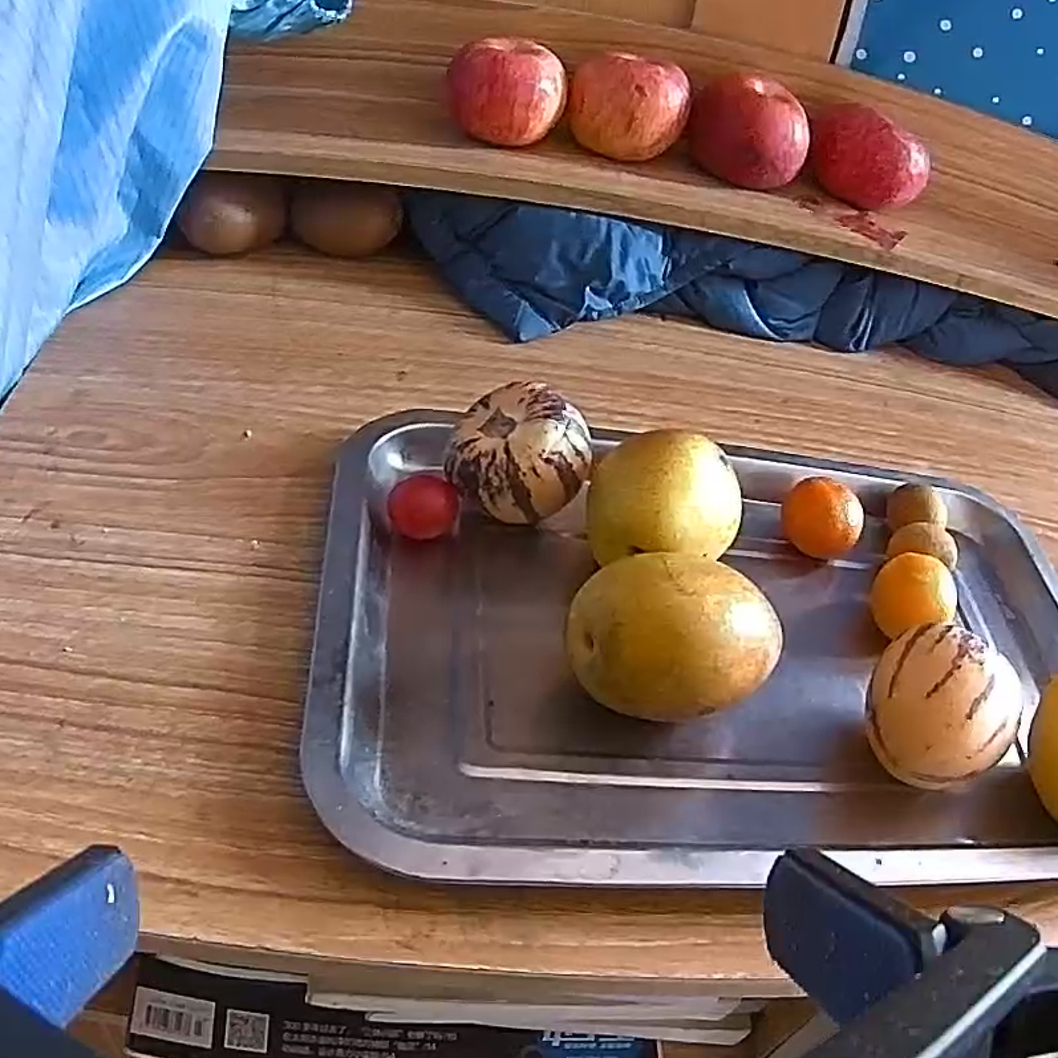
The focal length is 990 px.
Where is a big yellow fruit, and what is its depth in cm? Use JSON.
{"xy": [668, 635], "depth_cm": 27.2}
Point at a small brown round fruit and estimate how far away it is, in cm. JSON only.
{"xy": [351, 221], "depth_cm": 47.4}
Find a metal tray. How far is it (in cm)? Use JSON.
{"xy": [461, 754], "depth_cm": 28.6}
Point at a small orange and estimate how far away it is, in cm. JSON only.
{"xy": [823, 515], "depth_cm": 35.6}
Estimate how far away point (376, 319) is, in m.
0.455
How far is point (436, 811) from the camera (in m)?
0.271
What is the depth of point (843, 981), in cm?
10.7
